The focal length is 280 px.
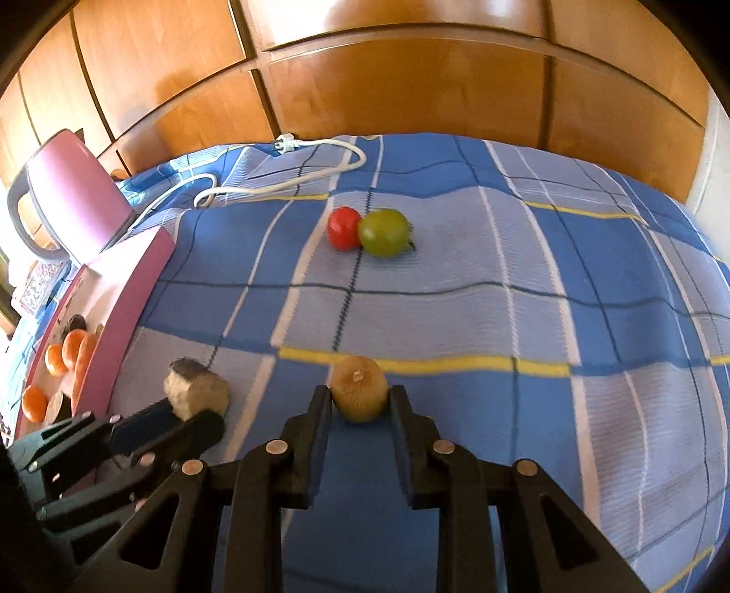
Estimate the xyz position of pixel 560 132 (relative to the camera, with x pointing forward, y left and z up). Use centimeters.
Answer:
(25.0, -28.5, 26.1)

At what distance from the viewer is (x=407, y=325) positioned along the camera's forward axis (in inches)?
5.92

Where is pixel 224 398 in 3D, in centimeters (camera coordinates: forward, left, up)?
(13.1, 7.0, -4.2)

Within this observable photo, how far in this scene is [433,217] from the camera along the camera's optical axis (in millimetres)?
198

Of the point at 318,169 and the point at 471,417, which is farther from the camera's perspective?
the point at 318,169

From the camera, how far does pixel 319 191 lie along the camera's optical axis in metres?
0.24

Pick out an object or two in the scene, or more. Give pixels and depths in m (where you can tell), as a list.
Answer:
- brownish fruit (359, 388): 0.109 m
- tomato (343, 227): 0.181 m
- wardrobe (411, 87): 0.264 m
- cable (335, 169)
- bed (502, 310): 0.144 m

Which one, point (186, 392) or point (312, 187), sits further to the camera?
point (312, 187)

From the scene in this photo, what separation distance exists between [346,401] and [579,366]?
0.12 meters

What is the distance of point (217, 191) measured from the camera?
237 millimetres

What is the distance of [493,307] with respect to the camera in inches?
5.75

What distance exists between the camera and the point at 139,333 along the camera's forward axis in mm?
182

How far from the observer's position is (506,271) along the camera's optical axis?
0.16 meters

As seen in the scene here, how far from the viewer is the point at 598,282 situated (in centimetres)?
14.2

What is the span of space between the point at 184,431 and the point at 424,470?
0.337ft

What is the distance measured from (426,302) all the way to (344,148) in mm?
243

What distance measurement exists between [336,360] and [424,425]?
65 mm

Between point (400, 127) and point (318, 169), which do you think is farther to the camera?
point (400, 127)
